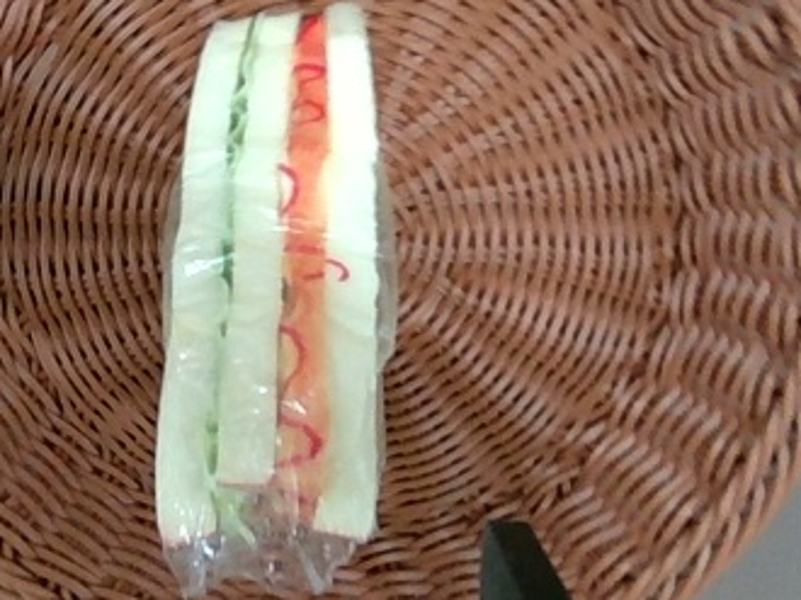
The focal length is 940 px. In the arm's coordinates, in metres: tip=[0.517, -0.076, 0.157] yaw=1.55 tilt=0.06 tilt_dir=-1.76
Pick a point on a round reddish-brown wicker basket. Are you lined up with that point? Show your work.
Round reddish-brown wicker basket: pixel (622, 93)
Spot straight below the gripper: (232, 456)
Error right in the picture ≈ 0.109 m
Error up in the picture ≈ 0.073 m
Picture right, in the arm's axes = (cos(yaw), sin(yaw)) = (cos(1.55), sin(1.55)) = (0.021, 1.000)
Picture up, in the arm's axes = (-sin(yaw), cos(yaw)) = (-1.000, 0.021)
Move = error right × picture right + error up × picture up = 0.109 × (0.021, 1.000) + 0.073 × (-1.000, 0.021) = (-0.071, 0.111) m
Goal = tip + move = (0.517, -0.076) + (-0.071, 0.111) = (0.446, 0.035) m
Length of the move = √((-0.071)² + 0.111²) = 0.132 m
Lined up (within 0.02 m)? 0.132 ≥ 0.02, so no
